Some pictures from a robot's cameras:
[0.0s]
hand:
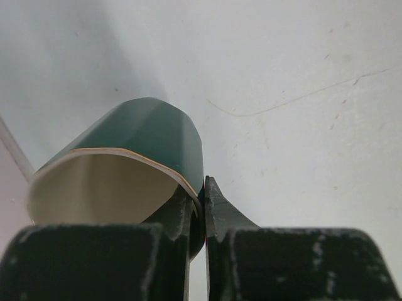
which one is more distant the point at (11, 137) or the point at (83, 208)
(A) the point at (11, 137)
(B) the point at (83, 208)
(A)
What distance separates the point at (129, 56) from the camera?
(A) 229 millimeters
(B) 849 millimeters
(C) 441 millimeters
(A)
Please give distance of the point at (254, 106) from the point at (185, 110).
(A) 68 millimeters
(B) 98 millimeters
(A)
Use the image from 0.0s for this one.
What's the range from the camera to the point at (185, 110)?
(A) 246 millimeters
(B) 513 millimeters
(A)
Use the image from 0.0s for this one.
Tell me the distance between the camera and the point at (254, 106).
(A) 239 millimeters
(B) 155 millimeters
(A)
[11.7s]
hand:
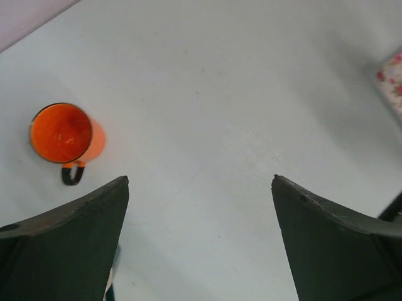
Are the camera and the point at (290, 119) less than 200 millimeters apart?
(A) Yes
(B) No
(B)
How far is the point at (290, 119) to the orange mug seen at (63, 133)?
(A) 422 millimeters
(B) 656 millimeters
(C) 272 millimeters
(A)
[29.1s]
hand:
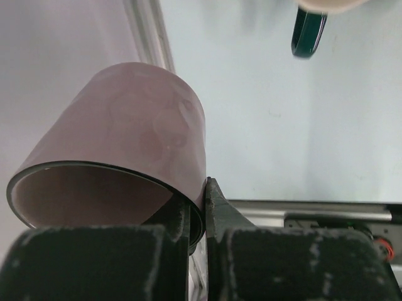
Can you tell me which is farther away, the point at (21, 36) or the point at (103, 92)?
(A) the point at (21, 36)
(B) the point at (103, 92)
(A)
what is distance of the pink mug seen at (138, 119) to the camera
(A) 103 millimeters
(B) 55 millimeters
(A)
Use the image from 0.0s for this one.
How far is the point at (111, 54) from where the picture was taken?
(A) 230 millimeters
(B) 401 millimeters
(A)
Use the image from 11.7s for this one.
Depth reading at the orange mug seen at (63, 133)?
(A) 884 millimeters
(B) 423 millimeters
(B)
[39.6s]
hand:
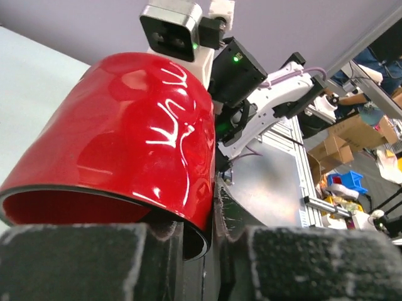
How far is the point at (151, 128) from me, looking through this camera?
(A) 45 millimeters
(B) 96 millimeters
(B)
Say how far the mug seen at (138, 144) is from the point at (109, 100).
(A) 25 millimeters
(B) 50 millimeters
(A)
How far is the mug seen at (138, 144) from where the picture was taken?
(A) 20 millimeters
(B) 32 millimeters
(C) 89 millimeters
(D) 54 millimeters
(C)
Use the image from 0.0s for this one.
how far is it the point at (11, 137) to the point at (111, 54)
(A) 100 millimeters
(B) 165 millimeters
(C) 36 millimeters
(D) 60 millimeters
(B)
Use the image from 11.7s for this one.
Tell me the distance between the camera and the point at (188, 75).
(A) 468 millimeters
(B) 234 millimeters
(A)
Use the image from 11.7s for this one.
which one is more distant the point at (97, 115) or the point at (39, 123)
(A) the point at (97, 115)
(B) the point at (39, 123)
(A)
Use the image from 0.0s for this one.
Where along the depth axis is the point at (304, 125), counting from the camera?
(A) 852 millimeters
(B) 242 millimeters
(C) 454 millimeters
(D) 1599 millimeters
(B)
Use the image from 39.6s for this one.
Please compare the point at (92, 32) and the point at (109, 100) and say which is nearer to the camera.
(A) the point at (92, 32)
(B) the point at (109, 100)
(B)
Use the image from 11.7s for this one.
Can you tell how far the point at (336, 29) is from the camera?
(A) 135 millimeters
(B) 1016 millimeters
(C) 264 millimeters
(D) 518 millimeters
(D)
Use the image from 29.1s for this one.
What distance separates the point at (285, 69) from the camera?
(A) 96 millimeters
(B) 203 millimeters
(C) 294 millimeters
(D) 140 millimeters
(C)
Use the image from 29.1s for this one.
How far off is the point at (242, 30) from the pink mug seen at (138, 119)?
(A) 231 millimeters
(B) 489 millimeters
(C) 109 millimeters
(A)
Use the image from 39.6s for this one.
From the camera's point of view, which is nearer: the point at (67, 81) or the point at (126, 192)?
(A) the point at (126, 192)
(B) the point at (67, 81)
(A)
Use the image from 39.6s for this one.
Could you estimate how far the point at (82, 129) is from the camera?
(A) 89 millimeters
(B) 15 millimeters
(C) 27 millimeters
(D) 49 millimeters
(A)
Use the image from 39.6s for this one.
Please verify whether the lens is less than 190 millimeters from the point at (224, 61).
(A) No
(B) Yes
(A)
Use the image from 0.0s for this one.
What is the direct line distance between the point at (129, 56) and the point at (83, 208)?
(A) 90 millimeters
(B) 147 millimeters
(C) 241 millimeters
(B)
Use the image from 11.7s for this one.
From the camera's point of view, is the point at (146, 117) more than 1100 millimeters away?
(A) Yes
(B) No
(B)
